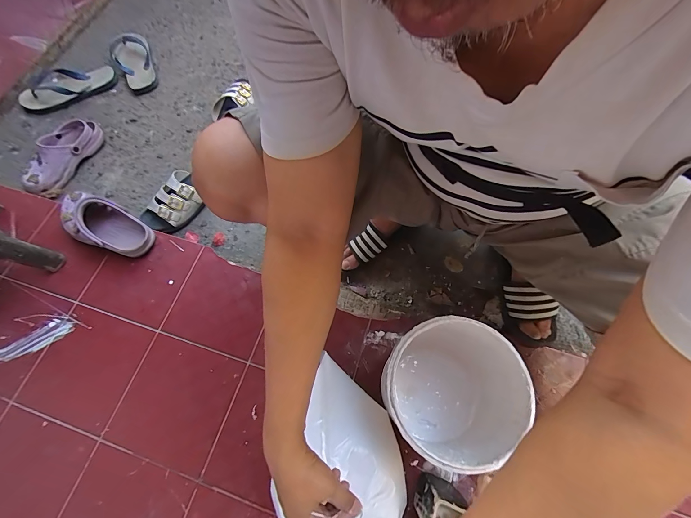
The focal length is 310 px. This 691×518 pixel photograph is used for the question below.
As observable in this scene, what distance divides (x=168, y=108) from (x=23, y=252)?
543mm

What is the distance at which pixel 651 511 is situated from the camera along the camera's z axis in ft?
0.632

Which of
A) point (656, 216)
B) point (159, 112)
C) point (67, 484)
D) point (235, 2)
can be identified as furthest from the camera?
point (159, 112)

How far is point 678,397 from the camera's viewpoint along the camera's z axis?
0.181m

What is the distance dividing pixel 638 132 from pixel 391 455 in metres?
0.508

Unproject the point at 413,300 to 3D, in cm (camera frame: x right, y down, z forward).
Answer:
(14.8, 8.9, 67.1)

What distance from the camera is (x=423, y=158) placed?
38.3cm

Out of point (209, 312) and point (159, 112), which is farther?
point (159, 112)

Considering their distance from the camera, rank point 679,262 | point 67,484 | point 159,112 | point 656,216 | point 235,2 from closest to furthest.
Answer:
point 679,262 < point 235,2 < point 656,216 < point 67,484 < point 159,112

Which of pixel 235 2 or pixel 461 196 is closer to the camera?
pixel 235 2

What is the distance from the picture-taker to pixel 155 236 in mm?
699

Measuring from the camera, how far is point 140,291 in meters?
0.660

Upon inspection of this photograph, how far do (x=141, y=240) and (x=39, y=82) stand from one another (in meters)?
0.811

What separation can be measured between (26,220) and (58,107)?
428mm

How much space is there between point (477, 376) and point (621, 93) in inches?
20.36

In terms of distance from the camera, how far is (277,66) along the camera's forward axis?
0.243 meters

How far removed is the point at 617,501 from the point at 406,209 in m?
0.360

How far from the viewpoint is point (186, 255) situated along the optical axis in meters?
0.686

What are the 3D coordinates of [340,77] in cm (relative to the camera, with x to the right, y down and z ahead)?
(-0.4, -15.3, 26.0)

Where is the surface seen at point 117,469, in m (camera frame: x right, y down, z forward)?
(-0.405, 0.373, 0.548)

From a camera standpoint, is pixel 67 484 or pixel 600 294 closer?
pixel 600 294

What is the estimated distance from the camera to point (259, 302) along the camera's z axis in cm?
64.4

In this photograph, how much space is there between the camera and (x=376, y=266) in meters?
0.704
